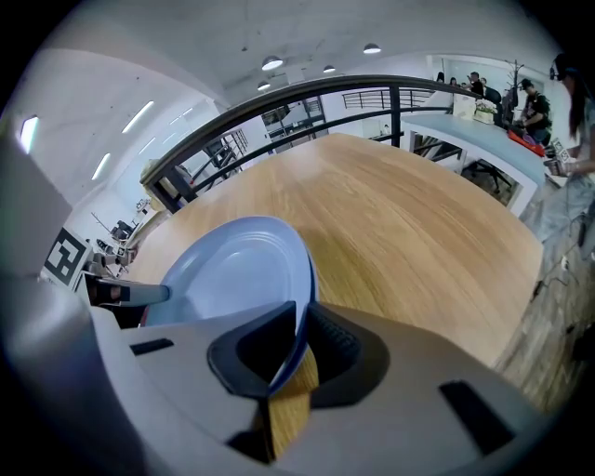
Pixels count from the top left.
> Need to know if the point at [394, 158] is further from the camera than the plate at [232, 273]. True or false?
true
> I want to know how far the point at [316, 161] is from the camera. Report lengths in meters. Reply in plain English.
The distance from the camera to the point at [316, 161] is 0.384 meters.
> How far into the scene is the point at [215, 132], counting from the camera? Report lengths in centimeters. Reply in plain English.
The camera sees the point at [215, 132] at a depth of 48.7 centimeters.
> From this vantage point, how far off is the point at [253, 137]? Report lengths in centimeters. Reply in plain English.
The point at [253, 137] is at a depth of 501.2 centimeters.
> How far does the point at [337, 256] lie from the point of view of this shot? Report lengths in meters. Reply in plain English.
The camera is separated from the point at [337, 256] by 0.173 meters.
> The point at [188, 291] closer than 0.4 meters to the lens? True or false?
true
